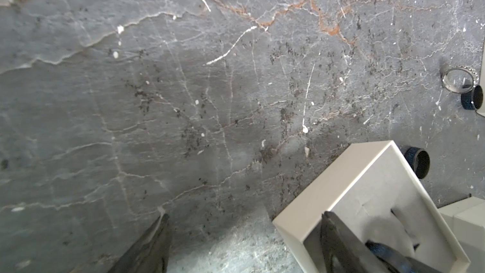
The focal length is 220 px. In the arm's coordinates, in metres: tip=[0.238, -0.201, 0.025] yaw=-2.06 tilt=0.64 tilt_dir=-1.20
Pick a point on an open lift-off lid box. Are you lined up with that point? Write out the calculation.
Open lift-off lid box: pixel (369, 189)
Going straight down, the gripper lands at: (233, 213)
Gap right in the image ≈ 0.056 m
Gap up in the image ≈ 0.013 m
Image right, in the arm's axes = (cos(yaw), sin(yaw)) = (cos(-2.06), sin(-2.06)) = (-0.470, -0.883)
Image up, in the arm's axes = (-sin(yaw), cos(yaw)) = (0.883, -0.470)
Move = gap right × image right + gap up × image up = 0.056 × (-0.470, -0.883) + 0.013 × (0.883, -0.470) = (-0.015, -0.056) m
Goal = tip + move = (0.238, -0.201) + (-0.015, -0.056) = (0.223, -0.257) m
Distance to move = √((-0.015)² + (-0.056)²) = 0.058 m
Lined up (within 0.02 m)? 0.058 ≥ 0.02, so no
